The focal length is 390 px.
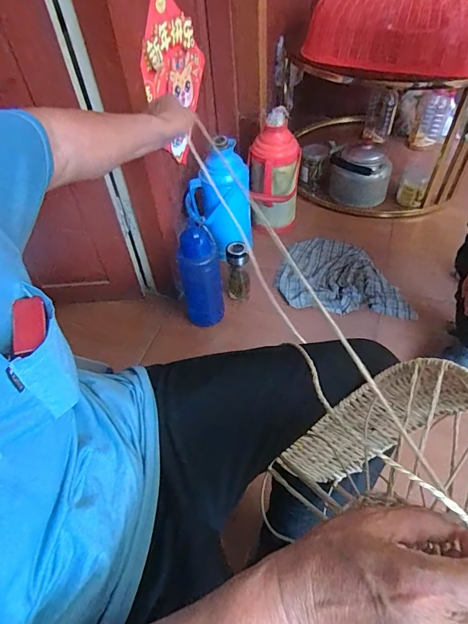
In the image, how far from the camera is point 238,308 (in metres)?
1.153

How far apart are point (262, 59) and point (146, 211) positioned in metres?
0.682

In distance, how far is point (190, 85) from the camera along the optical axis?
3.523ft

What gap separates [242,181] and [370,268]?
1.545 feet

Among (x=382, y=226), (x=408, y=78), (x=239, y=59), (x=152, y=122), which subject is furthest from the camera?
(x=382, y=226)

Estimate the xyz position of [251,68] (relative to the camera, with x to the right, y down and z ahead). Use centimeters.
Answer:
(5.4, -76.6, 122.3)

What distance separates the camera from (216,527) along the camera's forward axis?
39.8 centimetres

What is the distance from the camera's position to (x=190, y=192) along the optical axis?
3.748 ft

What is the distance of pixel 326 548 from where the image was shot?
26.5 centimetres

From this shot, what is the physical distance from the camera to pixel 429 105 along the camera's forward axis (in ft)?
5.098

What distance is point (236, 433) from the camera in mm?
440

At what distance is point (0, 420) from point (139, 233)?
0.832 meters

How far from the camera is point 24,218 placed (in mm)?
380

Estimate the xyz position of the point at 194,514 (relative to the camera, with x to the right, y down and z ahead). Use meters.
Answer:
(-0.041, 0.212, 0.407)

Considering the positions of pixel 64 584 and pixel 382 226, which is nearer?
pixel 64 584

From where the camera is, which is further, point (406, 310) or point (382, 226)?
point (382, 226)

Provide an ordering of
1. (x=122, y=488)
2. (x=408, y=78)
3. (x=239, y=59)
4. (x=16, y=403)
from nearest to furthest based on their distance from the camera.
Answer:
1. (x=16, y=403)
2. (x=122, y=488)
3. (x=408, y=78)
4. (x=239, y=59)

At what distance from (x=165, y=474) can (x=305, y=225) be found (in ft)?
3.769

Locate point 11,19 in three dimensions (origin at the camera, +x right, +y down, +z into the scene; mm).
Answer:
(-372, -490, 650)

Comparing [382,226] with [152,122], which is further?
[382,226]

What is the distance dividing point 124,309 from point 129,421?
75.5 centimetres

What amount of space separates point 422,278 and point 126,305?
89.7 cm

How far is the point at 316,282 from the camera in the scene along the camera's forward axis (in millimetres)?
1191
